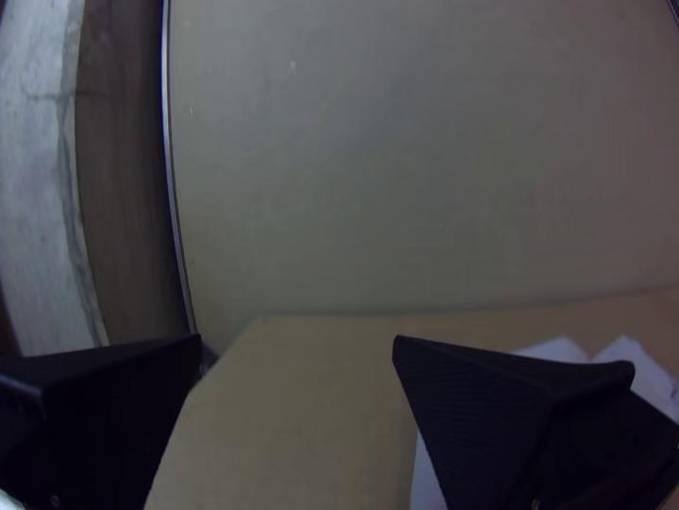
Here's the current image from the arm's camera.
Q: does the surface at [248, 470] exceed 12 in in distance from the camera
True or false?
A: false
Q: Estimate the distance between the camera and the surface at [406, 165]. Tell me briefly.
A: Approximately 21.2 in.
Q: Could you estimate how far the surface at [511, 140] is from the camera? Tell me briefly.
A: Estimated at 19.9 in.
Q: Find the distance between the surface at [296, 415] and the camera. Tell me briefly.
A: Somewhere near 11.6 in.
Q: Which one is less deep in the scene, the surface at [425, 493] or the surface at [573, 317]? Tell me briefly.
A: Looks like the surface at [425, 493].
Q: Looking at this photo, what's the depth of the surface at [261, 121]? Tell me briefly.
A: 21.3 in.
